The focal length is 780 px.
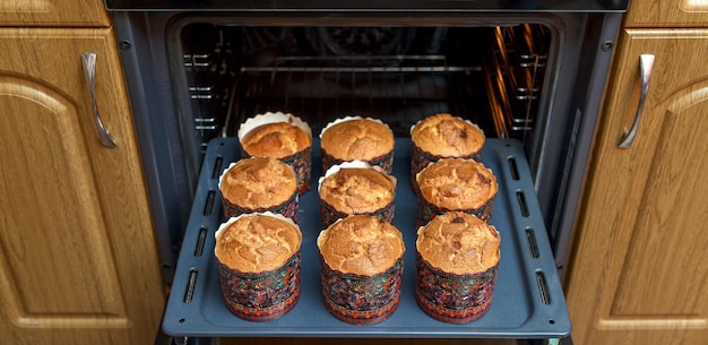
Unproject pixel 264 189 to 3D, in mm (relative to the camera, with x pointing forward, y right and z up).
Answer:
(1349, -155, -29)

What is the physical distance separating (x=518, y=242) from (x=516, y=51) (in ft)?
1.56

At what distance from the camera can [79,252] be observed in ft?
5.11

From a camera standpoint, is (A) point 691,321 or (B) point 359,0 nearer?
(B) point 359,0

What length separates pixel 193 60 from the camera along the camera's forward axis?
151cm

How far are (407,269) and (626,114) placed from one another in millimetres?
458

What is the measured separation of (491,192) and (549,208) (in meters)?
0.26

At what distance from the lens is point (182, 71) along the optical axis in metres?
1.40

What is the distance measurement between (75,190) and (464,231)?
72 cm

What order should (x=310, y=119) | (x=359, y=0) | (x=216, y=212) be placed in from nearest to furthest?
(x=359, y=0) → (x=216, y=212) → (x=310, y=119)

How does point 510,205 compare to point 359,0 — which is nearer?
point 359,0

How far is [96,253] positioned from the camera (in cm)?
156

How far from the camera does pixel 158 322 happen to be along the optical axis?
1.69 metres

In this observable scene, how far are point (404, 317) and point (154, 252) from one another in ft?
1.87

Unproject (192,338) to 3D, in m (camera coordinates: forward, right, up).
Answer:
(1.44, -0.30, -0.31)

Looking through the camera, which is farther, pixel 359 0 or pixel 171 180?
pixel 171 180

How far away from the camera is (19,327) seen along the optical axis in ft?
5.58

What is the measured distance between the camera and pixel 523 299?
131 centimetres

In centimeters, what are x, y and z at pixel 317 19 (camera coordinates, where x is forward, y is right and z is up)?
(133, -6, 26)

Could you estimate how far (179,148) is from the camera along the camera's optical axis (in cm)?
149

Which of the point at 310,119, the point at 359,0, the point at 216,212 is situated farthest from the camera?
the point at 310,119

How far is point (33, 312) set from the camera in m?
1.68

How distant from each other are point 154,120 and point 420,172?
19.3 inches
